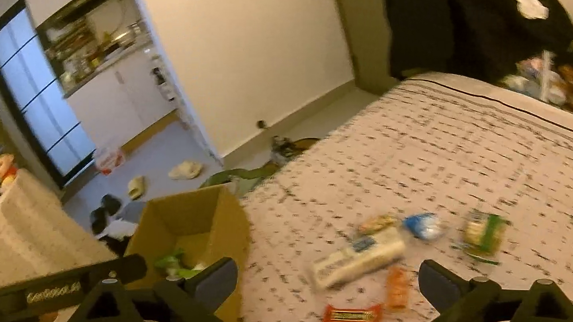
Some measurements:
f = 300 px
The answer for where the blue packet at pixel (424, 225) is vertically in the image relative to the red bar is up.
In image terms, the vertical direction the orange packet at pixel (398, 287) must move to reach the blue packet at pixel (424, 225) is up.
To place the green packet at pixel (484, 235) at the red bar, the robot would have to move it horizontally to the left in the image.
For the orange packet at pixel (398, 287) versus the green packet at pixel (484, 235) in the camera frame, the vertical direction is down.
